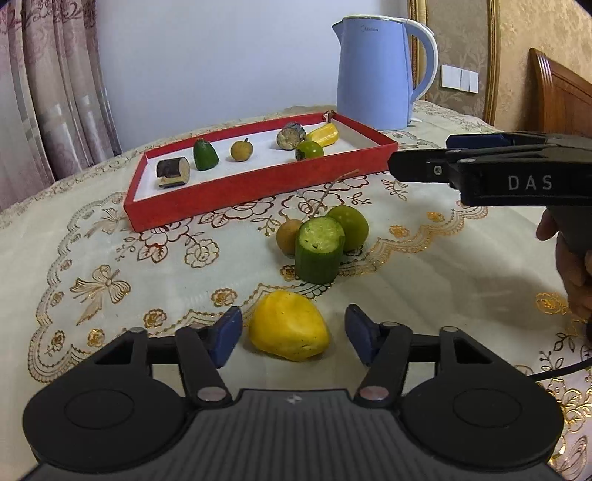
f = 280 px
Judging by the image, how wide do you think the yellow fruit at [286, 326] is?

43 millimetres.

Next: the green avocado-shaped fruit at [206, 159] or the red tray, which is closer to the camera?

The red tray.

